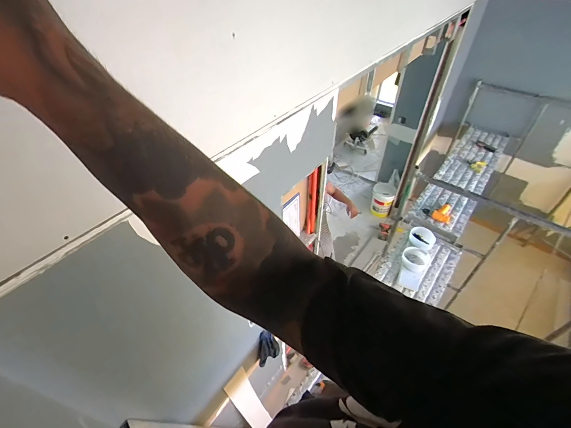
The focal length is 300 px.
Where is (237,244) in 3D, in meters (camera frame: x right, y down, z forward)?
(-0.036, 0.023, 0.223)

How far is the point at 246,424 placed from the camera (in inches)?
78.86

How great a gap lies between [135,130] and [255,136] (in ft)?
2.495

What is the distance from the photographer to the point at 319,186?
152.9 cm

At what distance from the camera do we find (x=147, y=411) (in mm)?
1054

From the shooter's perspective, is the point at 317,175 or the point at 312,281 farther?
the point at 317,175

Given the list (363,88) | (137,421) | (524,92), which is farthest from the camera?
(524,92)

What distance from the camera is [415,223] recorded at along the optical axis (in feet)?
6.950

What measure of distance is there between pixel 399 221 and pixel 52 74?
2227 millimetres

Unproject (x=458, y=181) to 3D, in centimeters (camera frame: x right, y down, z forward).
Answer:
(142.7, -26.8, 244.7)

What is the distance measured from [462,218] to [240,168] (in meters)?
1.870

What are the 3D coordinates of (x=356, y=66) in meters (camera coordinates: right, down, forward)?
(0.332, -0.690, 1.391)

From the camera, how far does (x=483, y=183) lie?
7.595ft

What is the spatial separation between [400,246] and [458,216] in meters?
0.502

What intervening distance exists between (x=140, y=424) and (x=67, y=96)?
1.257m

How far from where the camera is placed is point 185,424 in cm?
127.2

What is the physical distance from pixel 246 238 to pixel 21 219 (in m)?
0.561

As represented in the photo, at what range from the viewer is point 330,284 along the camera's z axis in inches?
9.92

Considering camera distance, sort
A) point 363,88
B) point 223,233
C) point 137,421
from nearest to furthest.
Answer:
point 223,233 → point 137,421 → point 363,88

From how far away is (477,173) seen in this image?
239.9 centimetres

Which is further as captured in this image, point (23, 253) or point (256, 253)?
point (23, 253)

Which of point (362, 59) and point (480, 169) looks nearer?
point (362, 59)

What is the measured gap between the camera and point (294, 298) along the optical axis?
257 mm
